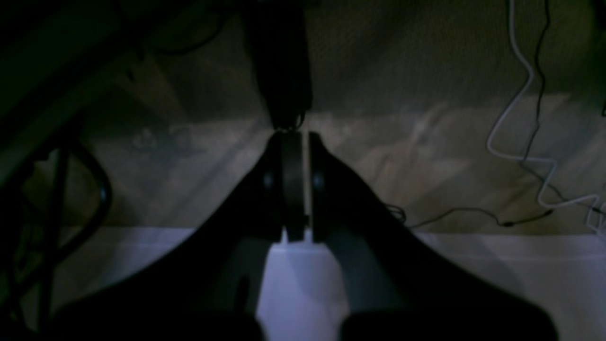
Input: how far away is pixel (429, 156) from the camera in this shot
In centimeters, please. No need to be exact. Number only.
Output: 78
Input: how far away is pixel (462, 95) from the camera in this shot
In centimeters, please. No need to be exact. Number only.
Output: 62
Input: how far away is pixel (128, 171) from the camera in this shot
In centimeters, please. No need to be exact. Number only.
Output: 99
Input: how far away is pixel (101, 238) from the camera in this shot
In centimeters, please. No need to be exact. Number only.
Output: 135
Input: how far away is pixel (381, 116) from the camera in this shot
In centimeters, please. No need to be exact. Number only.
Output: 68
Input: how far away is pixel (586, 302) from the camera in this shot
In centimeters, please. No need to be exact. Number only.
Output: 95
